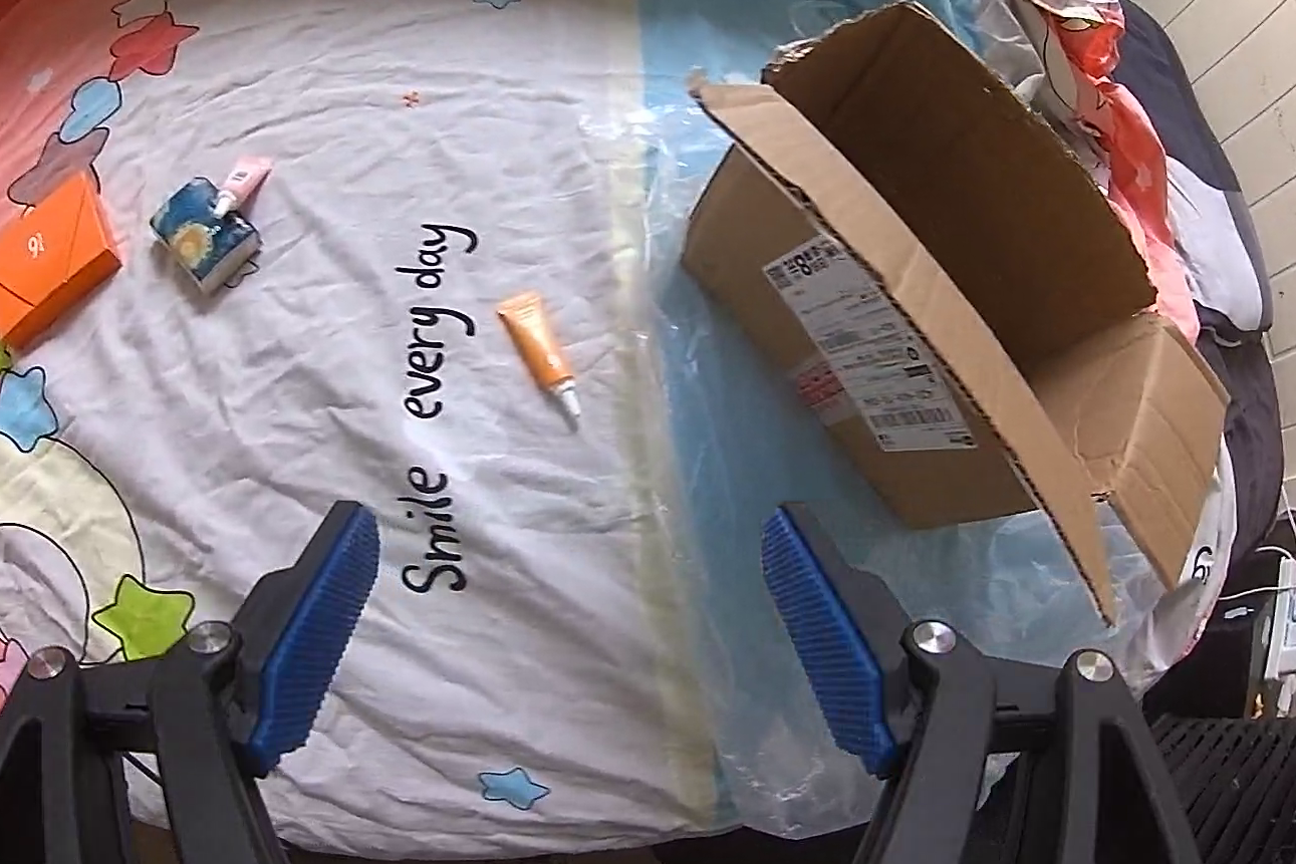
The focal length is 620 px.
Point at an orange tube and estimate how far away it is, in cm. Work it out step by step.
Location: (538, 345)
Edge pixels: (514, 297), (576, 422)
Size in pixels = √((576 − 514)² + (422 − 297)²) = 140 px
True size ≈ 7.8 cm
Depth = focal length × true size ÷ size in pixels = 620 × 7.8 ÷ 140 = 34.5 cm
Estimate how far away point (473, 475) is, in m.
0.312
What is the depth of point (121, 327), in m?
0.299
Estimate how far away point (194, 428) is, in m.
0.293
